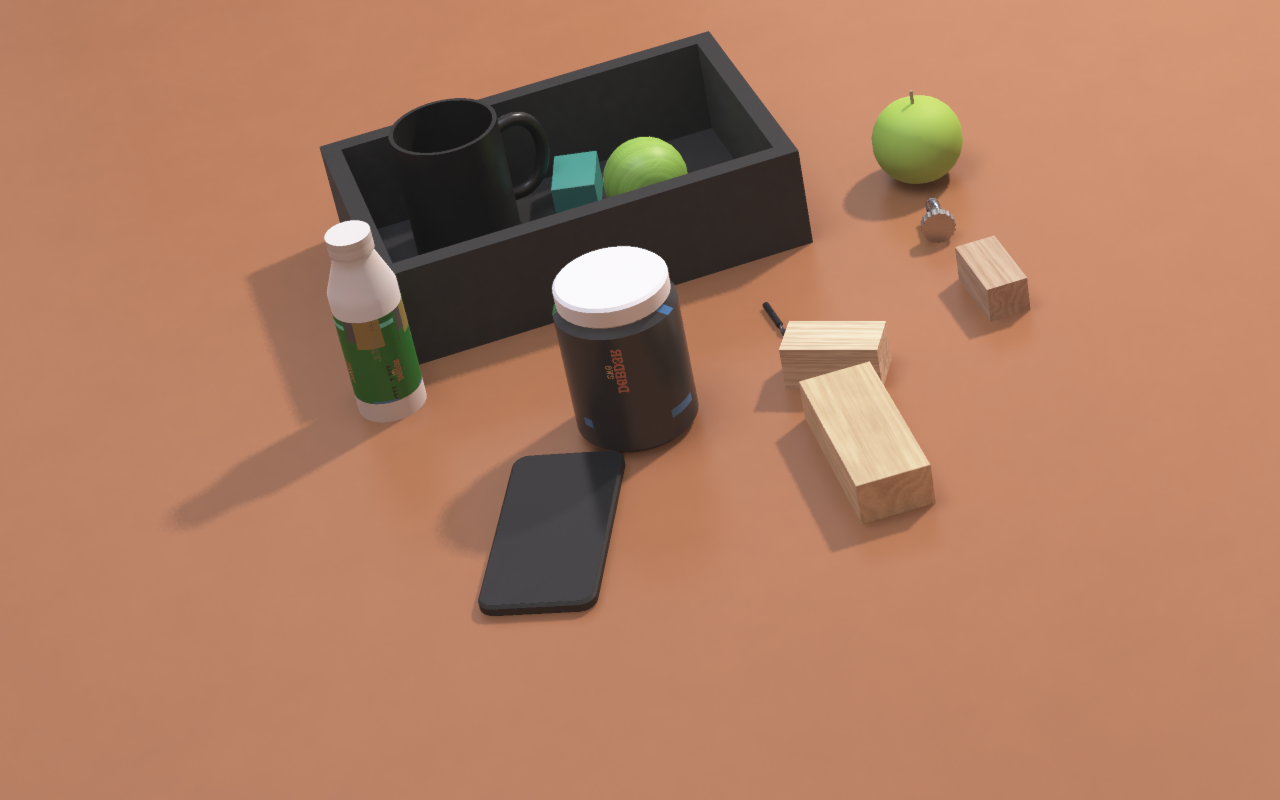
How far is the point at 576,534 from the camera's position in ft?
5.655

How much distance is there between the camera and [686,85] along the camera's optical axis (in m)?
2.084

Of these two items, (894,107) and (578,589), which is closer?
(578,589)

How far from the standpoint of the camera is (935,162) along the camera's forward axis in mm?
1969

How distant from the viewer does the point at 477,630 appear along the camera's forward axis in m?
1.678

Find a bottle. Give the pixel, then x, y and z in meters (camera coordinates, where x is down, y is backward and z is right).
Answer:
(372, 326), at (-0.048, -1.828, -0.174)

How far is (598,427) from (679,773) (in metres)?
0.308

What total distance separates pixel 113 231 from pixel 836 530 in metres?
0.713

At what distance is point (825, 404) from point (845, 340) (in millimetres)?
67

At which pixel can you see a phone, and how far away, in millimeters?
(553, 534), 1728 millimeters

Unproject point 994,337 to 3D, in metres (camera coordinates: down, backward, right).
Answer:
(-0.041, -1.833, 0.231)

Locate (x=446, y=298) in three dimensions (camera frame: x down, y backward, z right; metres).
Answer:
(-0.068, -1.900, -0.131)

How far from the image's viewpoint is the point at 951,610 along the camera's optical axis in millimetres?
1620

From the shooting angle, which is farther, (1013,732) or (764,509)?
(764,509)

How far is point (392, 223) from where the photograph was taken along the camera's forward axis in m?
2.073

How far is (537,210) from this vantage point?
2055 millimetres

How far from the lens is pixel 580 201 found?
6.646 feet

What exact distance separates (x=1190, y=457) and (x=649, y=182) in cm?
46.8

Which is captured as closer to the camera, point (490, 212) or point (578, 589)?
point (578, 589)
